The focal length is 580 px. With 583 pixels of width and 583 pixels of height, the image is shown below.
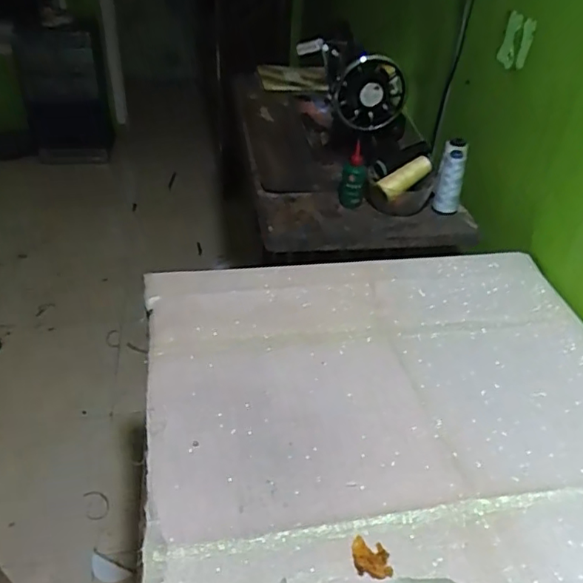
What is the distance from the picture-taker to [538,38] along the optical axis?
34.50 inches

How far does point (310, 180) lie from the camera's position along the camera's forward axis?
1.06 meters

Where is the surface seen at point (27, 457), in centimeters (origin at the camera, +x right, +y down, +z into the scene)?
(-65.0, 40.8, 142.1)

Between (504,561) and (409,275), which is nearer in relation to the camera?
(504,561)

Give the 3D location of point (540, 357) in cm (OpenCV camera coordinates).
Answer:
(32.6, 8.7, 75.7)

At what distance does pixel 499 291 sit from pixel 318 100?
65.1 centimetres

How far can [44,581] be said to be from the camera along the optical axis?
3.940 ft

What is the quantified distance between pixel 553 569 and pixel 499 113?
0.71 meters

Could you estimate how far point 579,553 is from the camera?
1.799 ft

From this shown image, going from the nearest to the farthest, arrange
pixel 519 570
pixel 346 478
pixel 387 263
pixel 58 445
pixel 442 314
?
pixel 519 570 → pixel 346 478 → pixel 442 314 → pixel 387 263 → pixel 58 445

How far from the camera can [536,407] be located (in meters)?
0.69

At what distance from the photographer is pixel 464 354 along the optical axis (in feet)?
2.49

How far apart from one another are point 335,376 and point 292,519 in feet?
0.67

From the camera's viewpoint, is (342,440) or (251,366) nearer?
(342,440)

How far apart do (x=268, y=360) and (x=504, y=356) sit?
0.31 meters

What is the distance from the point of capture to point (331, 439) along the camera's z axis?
0.65 m

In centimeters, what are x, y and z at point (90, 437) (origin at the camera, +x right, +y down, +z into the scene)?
(-50.9, 37.0, 146.4)

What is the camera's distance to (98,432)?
147.2 centimetres

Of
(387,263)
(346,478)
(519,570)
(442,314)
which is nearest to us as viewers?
(519,570)

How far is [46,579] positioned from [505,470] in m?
1.03

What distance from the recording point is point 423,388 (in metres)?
0.70

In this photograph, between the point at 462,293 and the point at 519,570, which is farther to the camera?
the point at 462,293

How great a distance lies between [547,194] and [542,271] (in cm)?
11.7
